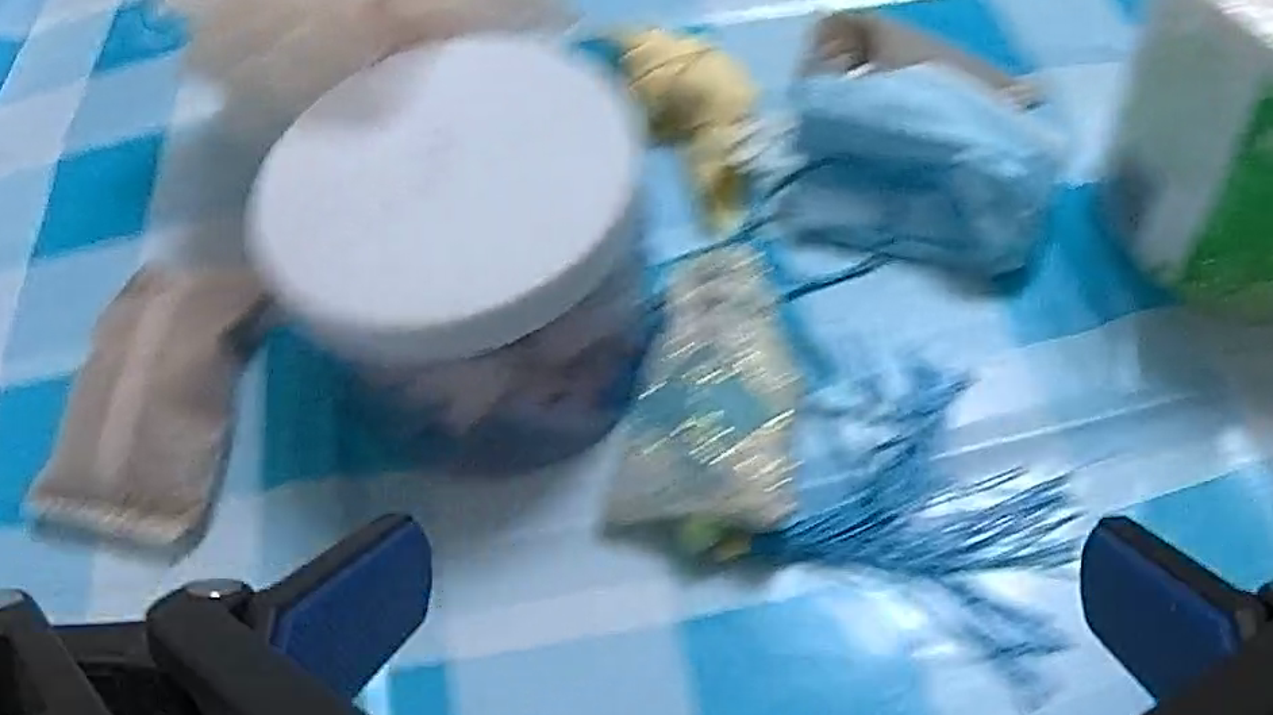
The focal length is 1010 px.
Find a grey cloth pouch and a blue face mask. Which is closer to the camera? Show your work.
Grey cloth pouch: pixel (141, 449), depth ≈ 23.6 cm
Blue face mask: pixel (914, 162), depth ≈ 28.6 cm
Comparison: 23.6 < 28.6
Closer: grey cloth pouch
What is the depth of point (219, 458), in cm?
25.0
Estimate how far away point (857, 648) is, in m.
0.226
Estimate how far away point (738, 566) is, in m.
0.239
